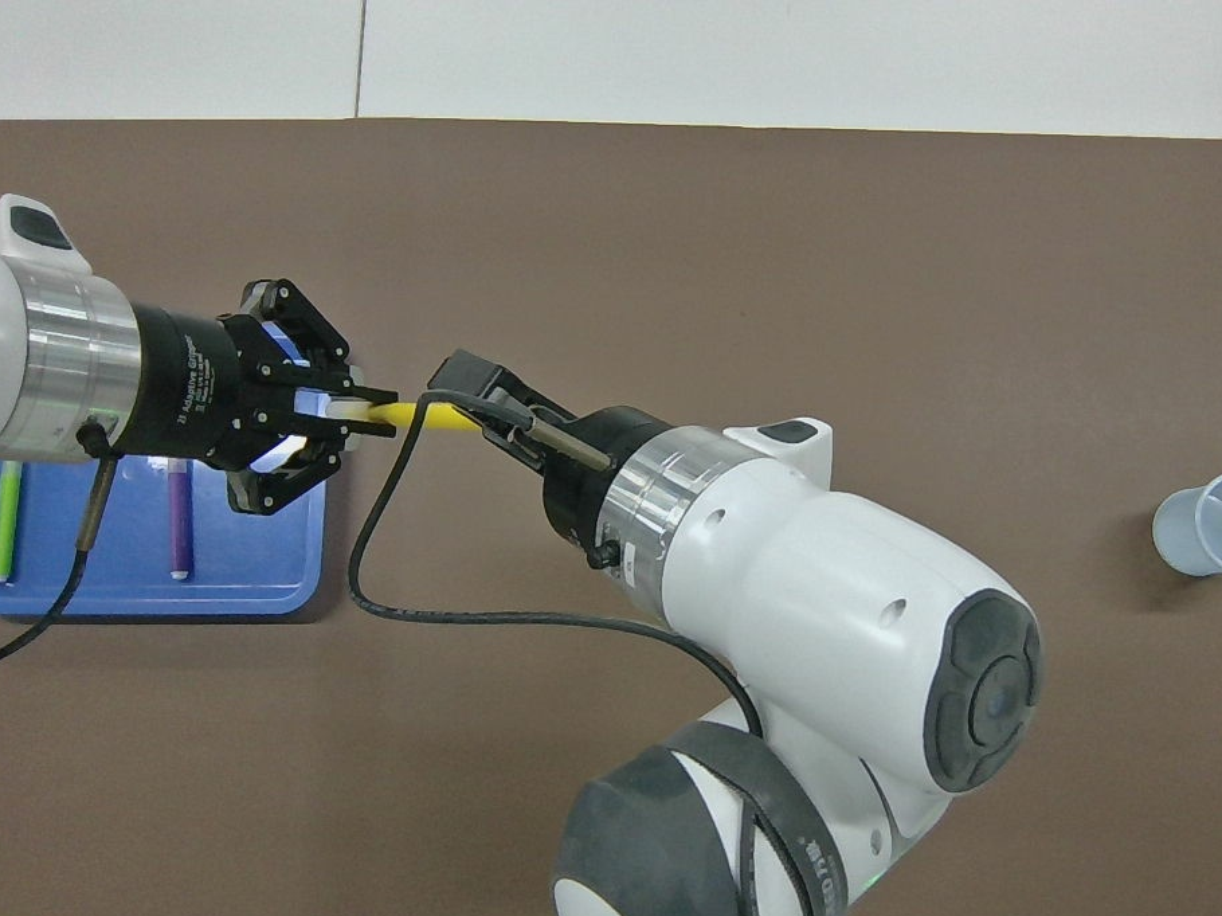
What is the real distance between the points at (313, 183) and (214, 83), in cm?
15.2
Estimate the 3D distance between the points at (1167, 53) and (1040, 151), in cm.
17.6
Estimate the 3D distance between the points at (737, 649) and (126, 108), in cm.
95.9
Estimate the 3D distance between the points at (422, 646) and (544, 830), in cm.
20.2
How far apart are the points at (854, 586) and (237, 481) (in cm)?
37.4
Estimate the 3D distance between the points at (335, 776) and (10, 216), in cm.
55.9
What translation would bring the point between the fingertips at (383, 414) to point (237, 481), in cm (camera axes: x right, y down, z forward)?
-4.5, 4.4, -9.2
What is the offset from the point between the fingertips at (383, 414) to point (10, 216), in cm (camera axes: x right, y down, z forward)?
-10.3, -7.8, -17.8
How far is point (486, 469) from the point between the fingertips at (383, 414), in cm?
28.5
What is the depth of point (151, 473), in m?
0.87
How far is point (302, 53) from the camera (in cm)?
94.0
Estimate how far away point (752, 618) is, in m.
0.34
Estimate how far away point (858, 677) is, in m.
0.31
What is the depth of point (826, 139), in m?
0.93
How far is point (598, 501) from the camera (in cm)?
41.0
